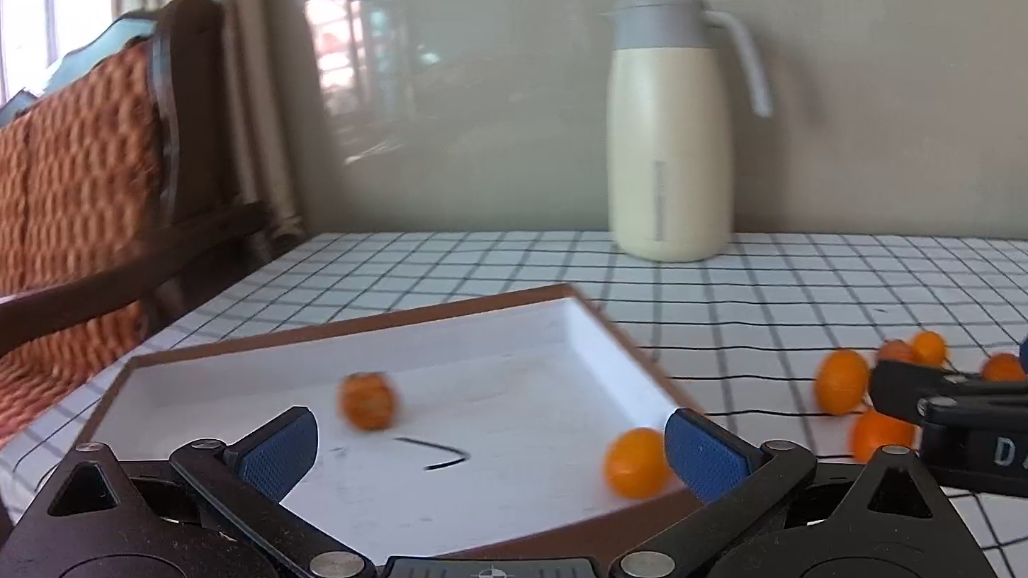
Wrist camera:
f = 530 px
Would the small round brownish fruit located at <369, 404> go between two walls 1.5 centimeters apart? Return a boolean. false
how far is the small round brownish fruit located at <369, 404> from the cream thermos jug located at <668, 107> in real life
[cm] about 38 centimeters
